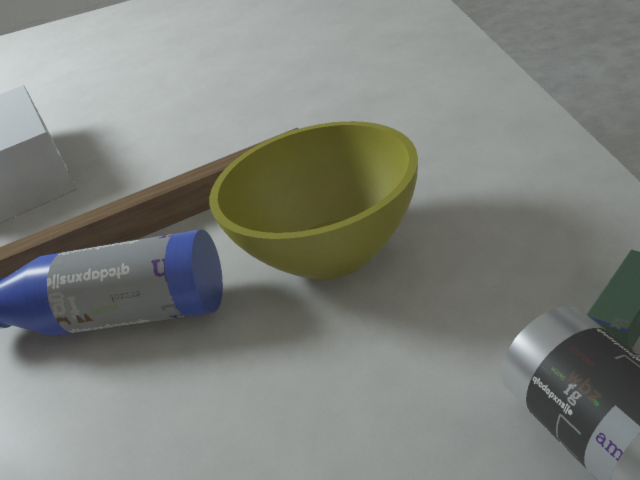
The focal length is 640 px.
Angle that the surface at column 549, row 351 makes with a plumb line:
63 deg
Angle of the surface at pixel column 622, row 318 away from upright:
90 deg
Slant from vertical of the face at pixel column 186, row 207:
0 deg
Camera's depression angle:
35 deg
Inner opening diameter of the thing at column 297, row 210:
11 cm
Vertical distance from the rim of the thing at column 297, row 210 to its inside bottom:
5 cm
